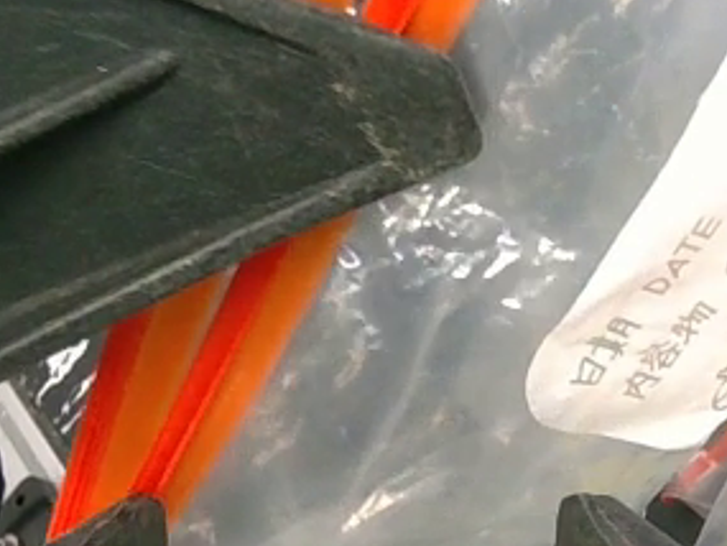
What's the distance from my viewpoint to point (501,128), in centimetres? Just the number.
12.5
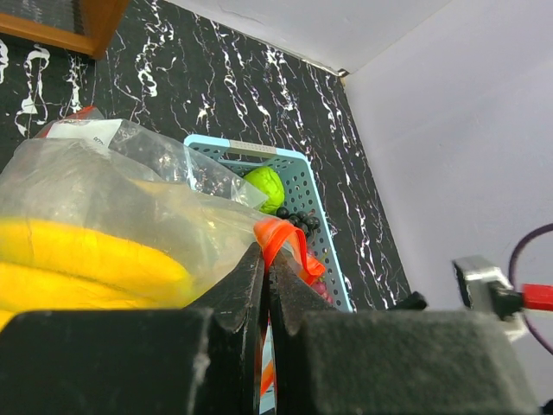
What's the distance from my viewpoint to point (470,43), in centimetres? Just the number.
71.6
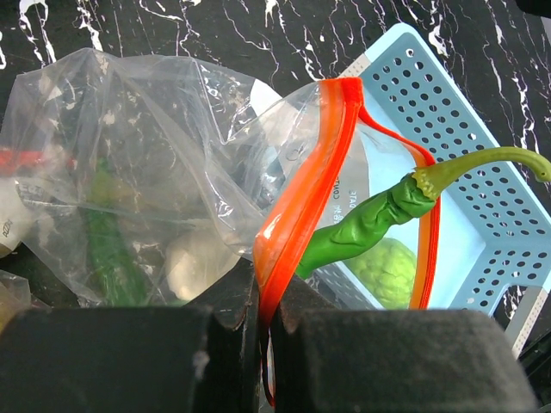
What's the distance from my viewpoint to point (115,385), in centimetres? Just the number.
2.9
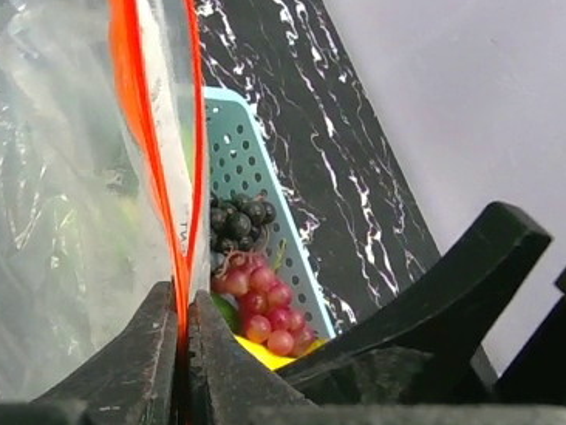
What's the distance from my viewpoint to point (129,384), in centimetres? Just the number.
8.4
